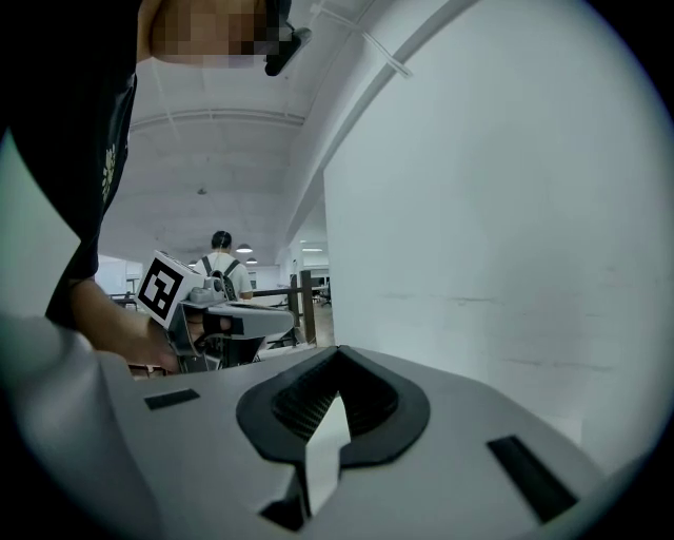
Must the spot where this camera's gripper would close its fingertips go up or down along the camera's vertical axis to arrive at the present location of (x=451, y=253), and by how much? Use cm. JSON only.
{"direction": "up", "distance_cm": 9.4}

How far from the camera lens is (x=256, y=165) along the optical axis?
2798 mm

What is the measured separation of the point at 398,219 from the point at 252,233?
5.885 metres

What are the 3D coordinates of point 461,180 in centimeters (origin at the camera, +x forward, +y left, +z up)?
(36.6, -36.2, 25.3)

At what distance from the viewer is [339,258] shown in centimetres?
112.8

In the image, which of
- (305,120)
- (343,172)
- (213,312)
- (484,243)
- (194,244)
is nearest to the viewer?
(213,312)

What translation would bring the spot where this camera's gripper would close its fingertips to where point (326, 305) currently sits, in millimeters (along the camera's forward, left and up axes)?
(5223, 398, -1256)

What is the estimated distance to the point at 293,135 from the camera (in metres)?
2.288

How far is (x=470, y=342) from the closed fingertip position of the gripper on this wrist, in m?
0.491

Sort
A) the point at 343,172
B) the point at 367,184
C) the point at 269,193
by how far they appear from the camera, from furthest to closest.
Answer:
the point at 269,193 → the point at 343,172 → the point at 367,184

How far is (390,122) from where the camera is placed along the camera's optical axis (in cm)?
57.9

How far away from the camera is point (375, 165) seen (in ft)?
2.349

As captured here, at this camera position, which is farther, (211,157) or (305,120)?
(211,157)

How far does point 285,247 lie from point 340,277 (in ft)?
12.624

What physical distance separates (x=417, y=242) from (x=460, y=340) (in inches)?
14.03

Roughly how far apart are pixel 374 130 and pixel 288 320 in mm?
974

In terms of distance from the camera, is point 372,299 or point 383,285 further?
point 372,299

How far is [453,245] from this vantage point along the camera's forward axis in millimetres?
418

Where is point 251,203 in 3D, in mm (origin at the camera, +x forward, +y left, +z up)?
(4216, 2615, 1906)

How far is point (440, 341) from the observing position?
1.475 ft

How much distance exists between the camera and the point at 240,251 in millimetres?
5187

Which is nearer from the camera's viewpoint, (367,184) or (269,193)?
(367,184)

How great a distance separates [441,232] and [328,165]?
3.937ft

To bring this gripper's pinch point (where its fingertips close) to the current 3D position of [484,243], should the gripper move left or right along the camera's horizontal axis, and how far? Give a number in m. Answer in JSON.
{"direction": "right", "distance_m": 0.393}

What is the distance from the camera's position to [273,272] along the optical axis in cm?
538.9

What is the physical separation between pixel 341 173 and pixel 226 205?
15.223ft

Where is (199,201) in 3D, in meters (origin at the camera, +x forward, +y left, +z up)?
(3.479, 3.954, 1.845)
